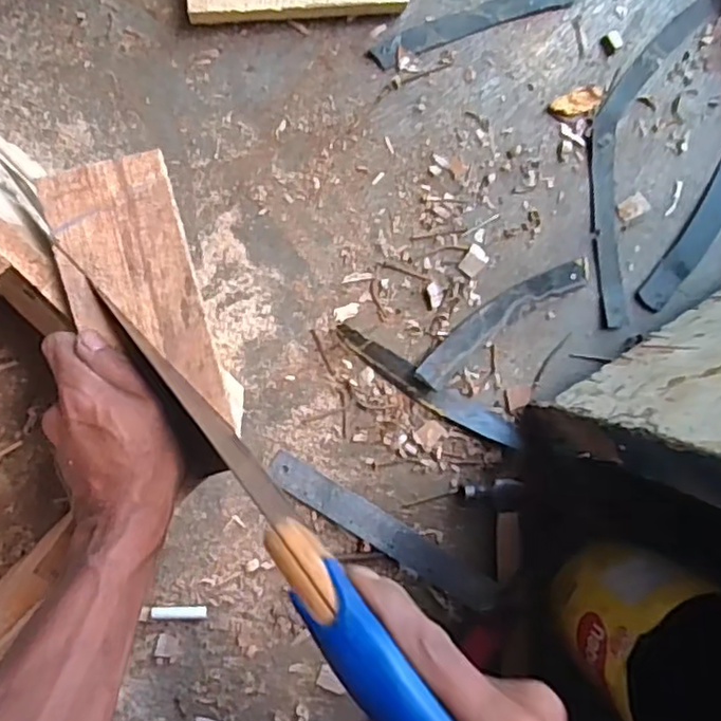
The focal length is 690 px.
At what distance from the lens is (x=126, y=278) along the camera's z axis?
0.41m

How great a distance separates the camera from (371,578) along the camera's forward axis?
0.31m

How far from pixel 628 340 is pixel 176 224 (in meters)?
0.51

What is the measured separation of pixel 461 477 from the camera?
733 millimetres

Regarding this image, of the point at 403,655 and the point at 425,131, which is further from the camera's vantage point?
the point at 425,131

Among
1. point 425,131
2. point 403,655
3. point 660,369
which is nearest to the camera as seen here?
point 403,655

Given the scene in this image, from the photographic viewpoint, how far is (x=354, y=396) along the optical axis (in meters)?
0.71

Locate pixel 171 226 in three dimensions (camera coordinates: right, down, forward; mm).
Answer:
(-117, -83, 418)

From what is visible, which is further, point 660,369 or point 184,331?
point 660,369

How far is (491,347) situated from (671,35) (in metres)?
0.36

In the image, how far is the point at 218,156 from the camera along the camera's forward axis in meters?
0.66

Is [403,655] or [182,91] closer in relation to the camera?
[403,655]

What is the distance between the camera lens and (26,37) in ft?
2.05

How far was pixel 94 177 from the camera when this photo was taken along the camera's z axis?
40.6cm

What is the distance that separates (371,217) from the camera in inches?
27.18

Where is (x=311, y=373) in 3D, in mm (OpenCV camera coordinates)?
(-51, 13, 701)

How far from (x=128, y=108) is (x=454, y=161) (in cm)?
32.4

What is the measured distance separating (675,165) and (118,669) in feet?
2.28

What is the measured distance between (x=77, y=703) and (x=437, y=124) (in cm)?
58.5

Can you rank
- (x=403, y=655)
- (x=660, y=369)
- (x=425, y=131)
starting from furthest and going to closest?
(x=425, y=131) > (x=660, y=369) > (x=403, y=655)

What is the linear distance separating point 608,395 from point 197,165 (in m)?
0.44

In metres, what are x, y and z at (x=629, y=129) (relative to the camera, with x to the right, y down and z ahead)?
(0.275, -0.237, 0.718)

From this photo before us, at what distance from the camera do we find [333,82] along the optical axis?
669 mm
